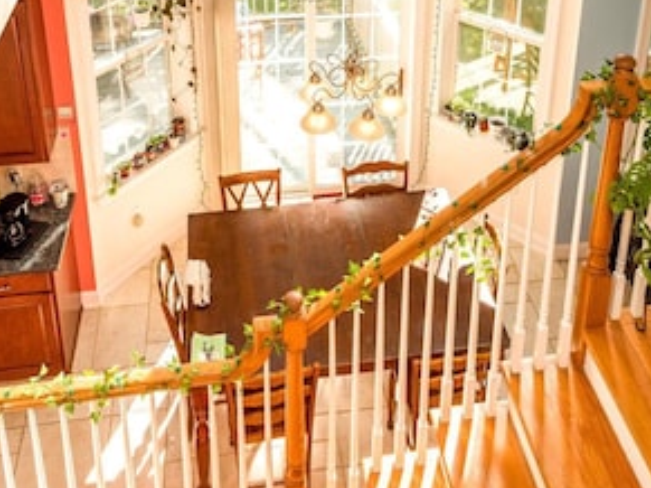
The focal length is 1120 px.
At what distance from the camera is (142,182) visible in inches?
301

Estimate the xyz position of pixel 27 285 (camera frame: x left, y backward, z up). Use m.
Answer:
(1.66, -6.30, -0.23)

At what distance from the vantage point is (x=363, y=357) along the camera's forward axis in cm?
544

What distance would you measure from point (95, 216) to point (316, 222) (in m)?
1.56

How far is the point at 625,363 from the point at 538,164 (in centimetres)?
81

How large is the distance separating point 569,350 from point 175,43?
14.5 feet

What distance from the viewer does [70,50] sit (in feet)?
22.2

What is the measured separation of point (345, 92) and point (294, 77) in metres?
0.49

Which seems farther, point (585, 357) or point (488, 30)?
point (488, 30)

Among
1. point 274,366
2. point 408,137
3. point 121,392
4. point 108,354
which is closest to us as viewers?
point 121,392

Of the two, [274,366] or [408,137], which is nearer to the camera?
[274,366]

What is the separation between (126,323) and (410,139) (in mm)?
2594

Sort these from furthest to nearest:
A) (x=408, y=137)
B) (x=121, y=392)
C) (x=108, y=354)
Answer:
(x=408, y=137), (x=108, y=354), (x=121, y=392)

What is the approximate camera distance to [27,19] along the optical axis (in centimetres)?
587

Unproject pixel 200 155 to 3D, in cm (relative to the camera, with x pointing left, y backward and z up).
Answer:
(90, -809, 64)

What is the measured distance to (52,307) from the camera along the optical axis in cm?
641

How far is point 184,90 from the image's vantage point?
7847mm

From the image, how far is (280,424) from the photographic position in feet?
18.8

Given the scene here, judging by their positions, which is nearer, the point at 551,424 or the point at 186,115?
the point at 551,424

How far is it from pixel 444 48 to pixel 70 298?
3.16 m

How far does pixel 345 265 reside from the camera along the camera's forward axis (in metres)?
6.27

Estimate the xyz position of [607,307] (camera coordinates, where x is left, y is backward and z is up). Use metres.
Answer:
(-1.01, -4.02, -0.23)

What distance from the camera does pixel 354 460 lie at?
395 centimetres
